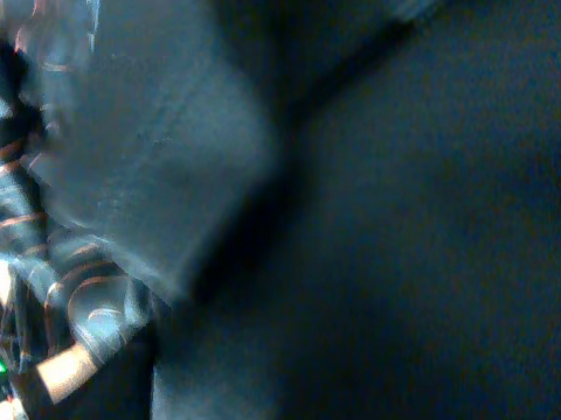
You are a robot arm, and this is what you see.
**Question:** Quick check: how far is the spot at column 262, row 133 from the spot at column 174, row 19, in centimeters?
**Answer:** 3.3

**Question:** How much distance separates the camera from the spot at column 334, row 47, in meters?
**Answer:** 0.087

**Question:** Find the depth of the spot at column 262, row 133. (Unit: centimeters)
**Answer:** 9.1

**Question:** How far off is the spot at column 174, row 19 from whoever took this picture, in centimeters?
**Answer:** 8.4

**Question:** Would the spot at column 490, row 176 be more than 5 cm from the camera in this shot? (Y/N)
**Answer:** Y

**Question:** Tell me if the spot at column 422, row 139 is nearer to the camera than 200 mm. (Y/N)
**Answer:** Y

